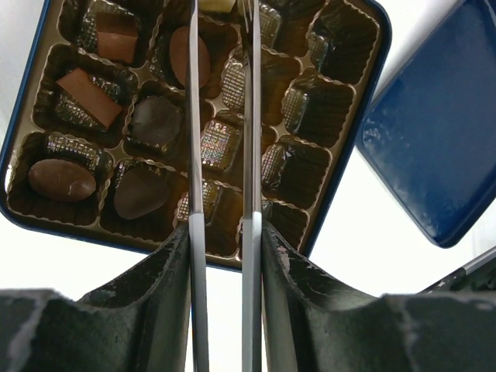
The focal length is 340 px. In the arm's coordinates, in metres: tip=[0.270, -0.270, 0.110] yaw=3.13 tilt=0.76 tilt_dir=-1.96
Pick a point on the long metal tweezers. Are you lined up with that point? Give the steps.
Long metal tweezers: pixel (197, 216)
Going straight down, the gripper lands at: (181, 189)
Offset right in the picture ≈ -0.017 m, ignoring height (the point only appears right of the landing spot because of the viewpoint)
Offset up in the picture ≈ 0.012 m, ignoring height (the point only appears below the landing spot because of the viewpoint)
Picture right, in the arm's axes = (cos(yaw), sin(yaw)) = (cos(3.13), sin(3.13)) = (-1.000, 0.012)
Picture up, in the arm's axes = (-sin(yaw), cos(yaw)) = (-0.012, -1.000)
Move = offset right · picture right + offset up · picture up = -0.017 · (-1.000, 0.012) + 0.012 · (-0.012, -1.000) = (0.017, -0.012) m
Goal = tip + move = (0.270, -0.270) + (0.017, -0.012) = (0.287, -0.282) m
Length of the move = √(0.017² + (-0.012)²) = 0.021 m
Lined up (within 0.02 m)? 0.021 ≥ 0.02, so no
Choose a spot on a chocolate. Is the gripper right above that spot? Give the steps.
Chocolate: pixel (62, 180)
Going straight down, the gripper lands at: (181, 189)
Offset right in the picture ≈ -0.073 m
Offset up in the picture ≈ 0.015 m
Picture right, in the arm's axes = (cos(yaw), sin(yaw)) = (cos(3.13), sin(3.13)) = (-1.000, 0.012)
Picture up, in the arm's axes = (-sin(yaw), cos(yaw)) = (-0.012, -1.000)
Move = offset right · picture right + offset up · picture up = -0.073 · (-1.000, 0.012) + 0.015 · (-0.012, -1.000) = (0.073, -0.016) m
Goal = tip + move = (0.270, -0.270) + (0.073, -0.016) = (0.343, -0.286) m
Length of the move = √(0.073² + (-0.016)²) = 0.075 m
Lined up (within 0.02 m)? 0.075 ≥ 0.02, so no
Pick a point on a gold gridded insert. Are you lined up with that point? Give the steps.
Gold gridded insert: pixel (315, 79)
Going straight down, the gripper lands at: (181, 189)
Offset right in the picture ≈ 0.084 m
Offset up in the picture ≈ 0.075 m
Picture right, in the arm's axes = (cos(yaw), sin(yaw)) = (cos(3.13), sin(3.13)) = (-1.000, 0.012)
Picture up, in the arm's axes = (-sin(yaw), cos(yaw)) = (-0.012, -1.000)
Move = offset right · picture right + offset up · picture up = 0.084 · (-1.000, 0.012) + 0.075 · (-0.012, -1.000) = (-0.085, -0.074) m
Goal = tip + move = (0.270, -0.270) + (-0.085, -0.074) = (0.185, -0.344) m
Length of the move = √((-0.085)² + (-0.074)²) = 0.113 m
Lined up (within 0.02 m)? 0.113 ≥ 0.02, so no
